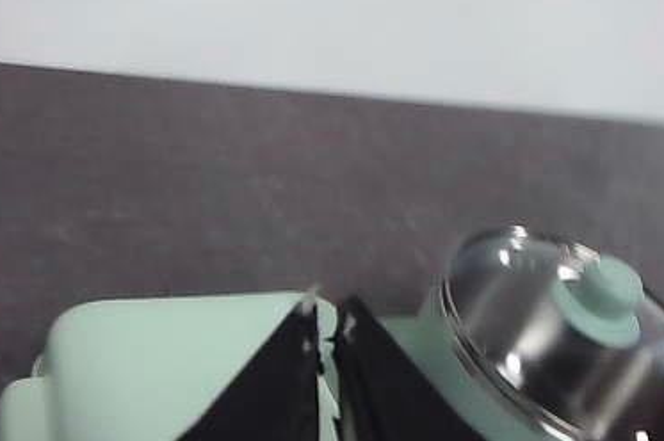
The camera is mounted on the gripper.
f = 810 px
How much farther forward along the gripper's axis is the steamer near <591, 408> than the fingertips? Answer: ~227 mm
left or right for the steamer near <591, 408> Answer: Right
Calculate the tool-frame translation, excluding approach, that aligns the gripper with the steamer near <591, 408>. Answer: Right 131 mm, then down 201 mm
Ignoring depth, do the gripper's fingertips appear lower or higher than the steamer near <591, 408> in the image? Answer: Higher
